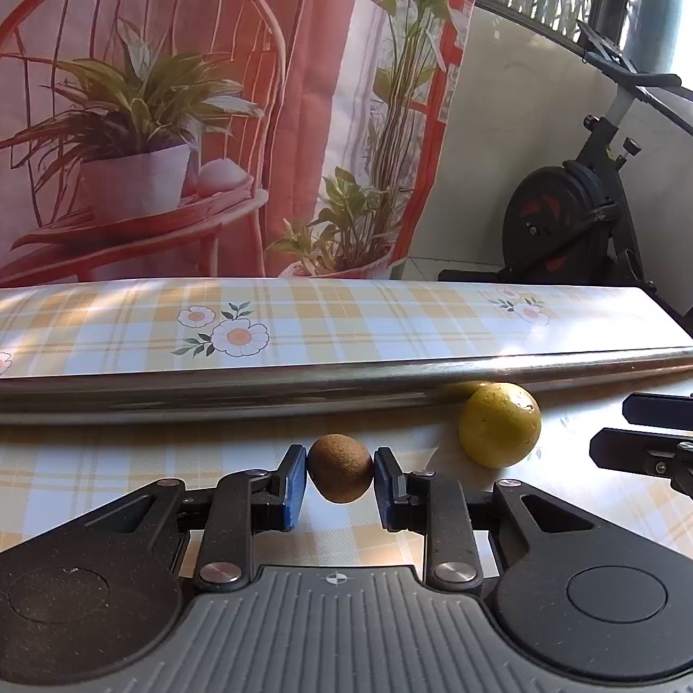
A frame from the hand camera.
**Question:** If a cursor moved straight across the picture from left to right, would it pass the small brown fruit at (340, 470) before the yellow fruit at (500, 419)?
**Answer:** yes

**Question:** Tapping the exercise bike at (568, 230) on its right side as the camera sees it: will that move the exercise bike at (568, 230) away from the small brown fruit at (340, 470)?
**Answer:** no

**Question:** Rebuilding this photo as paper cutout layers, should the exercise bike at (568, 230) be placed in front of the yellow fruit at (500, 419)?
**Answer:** no

